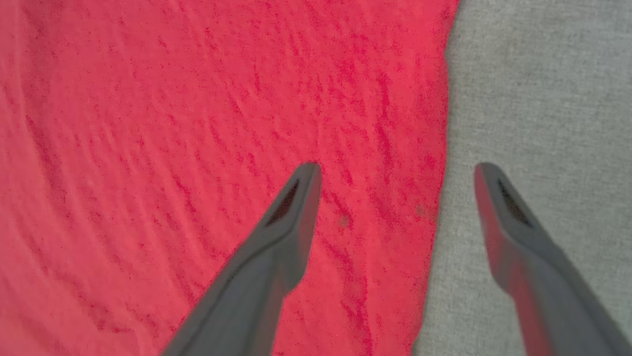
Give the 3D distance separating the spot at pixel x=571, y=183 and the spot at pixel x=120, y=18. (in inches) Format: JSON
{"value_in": 9.9}
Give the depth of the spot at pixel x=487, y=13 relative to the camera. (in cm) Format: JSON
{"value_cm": 16.6}
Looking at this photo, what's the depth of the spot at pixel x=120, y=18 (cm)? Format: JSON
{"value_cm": 22.7}
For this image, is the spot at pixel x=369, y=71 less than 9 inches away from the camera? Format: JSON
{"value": true}
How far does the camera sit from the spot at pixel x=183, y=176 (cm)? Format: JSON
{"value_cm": 22.4}
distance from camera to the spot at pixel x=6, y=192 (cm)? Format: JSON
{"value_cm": 26.7}
